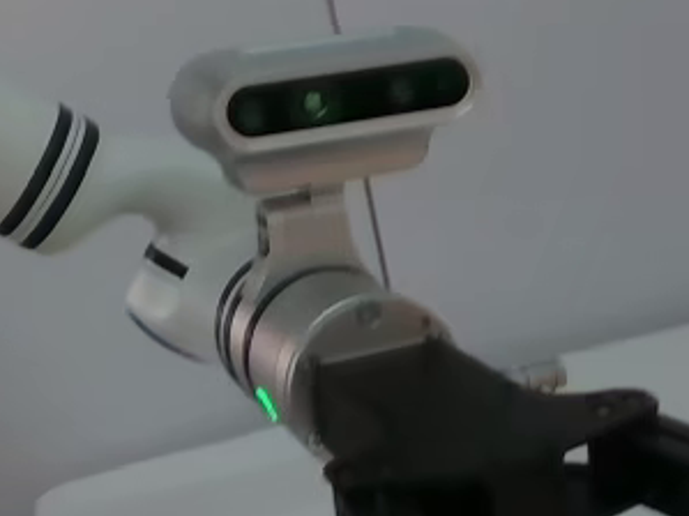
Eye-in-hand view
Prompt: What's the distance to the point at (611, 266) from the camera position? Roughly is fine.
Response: 94 centimetres or so.

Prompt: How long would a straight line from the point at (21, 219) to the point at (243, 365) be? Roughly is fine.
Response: Straight line: 11 centimetres.

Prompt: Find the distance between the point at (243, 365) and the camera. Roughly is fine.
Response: Somewhere near 46 centimetres.

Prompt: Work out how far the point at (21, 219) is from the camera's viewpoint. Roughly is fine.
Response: That's 51 centimetres.

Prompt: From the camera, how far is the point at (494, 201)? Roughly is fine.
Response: The depth is 92 centimetres.

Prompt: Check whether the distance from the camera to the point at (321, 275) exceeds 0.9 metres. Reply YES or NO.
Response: NO

